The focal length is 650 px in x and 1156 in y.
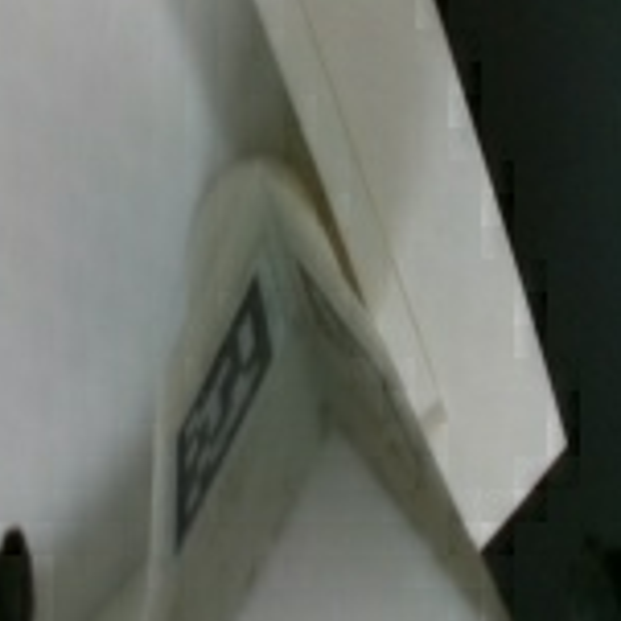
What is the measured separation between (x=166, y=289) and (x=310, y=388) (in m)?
0.086

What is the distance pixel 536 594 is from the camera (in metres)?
0.186

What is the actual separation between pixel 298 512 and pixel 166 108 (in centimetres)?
9.2

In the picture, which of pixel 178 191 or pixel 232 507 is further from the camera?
pixel 178 191

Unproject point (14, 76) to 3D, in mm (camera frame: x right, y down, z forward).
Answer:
(-64, -28, 134)

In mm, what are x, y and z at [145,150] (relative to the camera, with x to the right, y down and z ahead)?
(-37, -20, 142)

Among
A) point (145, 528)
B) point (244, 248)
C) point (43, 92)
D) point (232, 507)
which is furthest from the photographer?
point (145, 528)

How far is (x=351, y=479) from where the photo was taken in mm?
64

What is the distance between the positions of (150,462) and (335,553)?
101mm

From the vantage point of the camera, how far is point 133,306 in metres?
0.149

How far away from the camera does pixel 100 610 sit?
0.159m

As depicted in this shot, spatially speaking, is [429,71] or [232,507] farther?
[429,71]

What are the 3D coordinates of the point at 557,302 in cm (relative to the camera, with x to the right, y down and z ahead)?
(6.2, -0.1, 17.0)

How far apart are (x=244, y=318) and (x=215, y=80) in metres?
0.055

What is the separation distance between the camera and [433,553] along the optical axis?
68 mm

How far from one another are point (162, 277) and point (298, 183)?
0.034 m

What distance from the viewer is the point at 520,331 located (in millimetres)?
140

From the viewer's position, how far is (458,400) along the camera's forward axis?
0.141 metres

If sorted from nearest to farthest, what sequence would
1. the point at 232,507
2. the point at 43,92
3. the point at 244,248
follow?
the point at 232,507 → the point at 244,248 → the point at 43,92

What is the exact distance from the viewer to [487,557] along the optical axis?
0.181 metres

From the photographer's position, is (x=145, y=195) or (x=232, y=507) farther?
(x=145, y=195)

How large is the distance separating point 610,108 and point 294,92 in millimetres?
87

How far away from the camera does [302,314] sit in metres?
0.084
